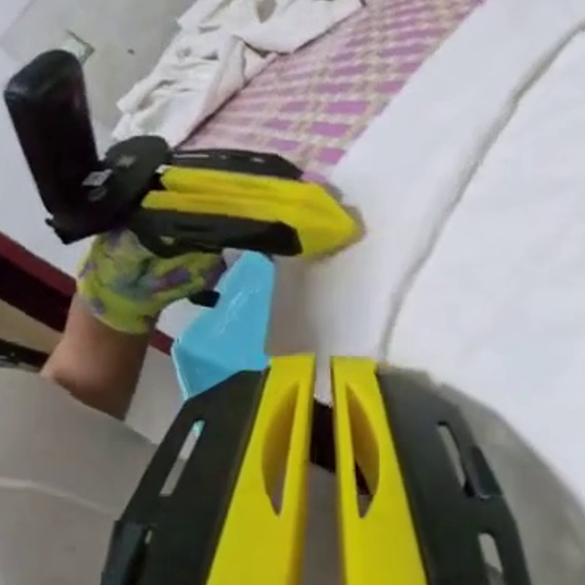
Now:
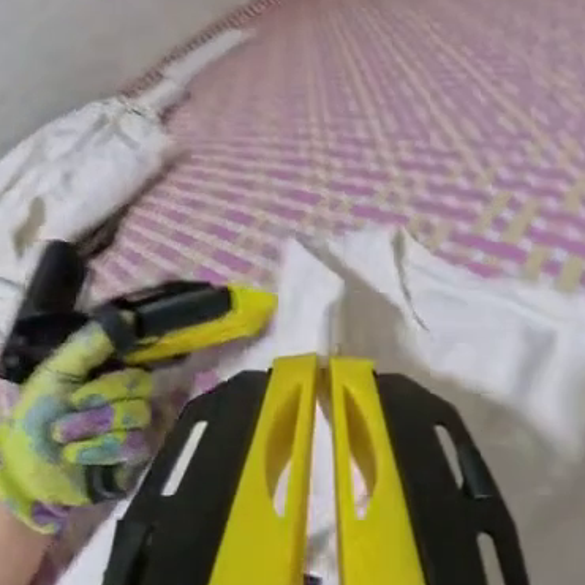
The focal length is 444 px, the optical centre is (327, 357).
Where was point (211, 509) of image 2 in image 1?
on the gripper
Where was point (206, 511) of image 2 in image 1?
on the gripper
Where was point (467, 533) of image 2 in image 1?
on the gripper
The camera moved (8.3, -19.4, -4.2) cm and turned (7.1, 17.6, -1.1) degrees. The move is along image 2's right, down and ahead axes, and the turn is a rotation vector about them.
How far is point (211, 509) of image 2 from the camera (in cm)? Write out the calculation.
Match in image 1: it moves with the camera, so can't triangulate
Depth ~ 7.6 cm
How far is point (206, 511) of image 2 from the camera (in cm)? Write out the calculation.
Match in image 1: it moves with the camera, so can't triangulate
Depth ~ 7.6 cm
